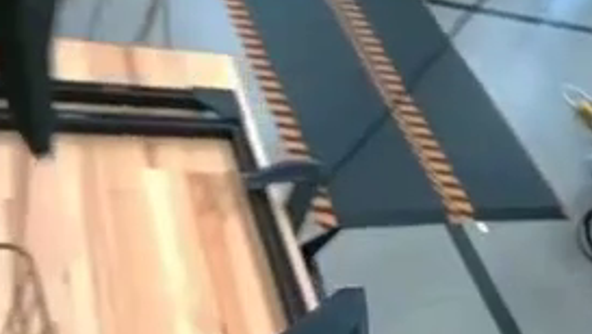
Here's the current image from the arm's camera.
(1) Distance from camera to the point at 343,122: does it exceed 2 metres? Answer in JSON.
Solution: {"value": true}
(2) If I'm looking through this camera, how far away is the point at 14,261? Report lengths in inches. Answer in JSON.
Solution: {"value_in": 28.7}
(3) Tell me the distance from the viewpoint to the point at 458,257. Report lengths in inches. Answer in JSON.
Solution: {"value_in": 85.7}
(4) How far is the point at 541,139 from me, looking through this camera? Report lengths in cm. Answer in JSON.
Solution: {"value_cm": 285.9}
